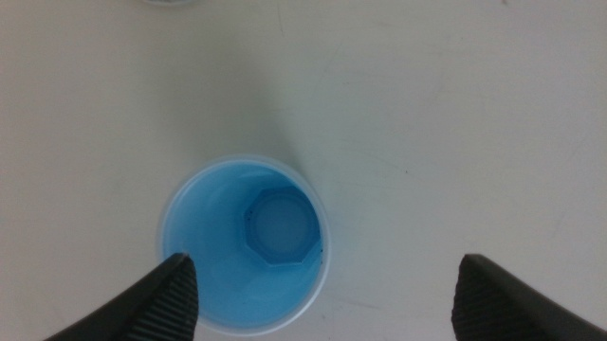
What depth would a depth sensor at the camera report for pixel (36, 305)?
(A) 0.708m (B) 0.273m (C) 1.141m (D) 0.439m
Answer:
B
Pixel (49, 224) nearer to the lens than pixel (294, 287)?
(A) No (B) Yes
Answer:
A
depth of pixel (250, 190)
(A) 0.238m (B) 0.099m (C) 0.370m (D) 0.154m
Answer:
A
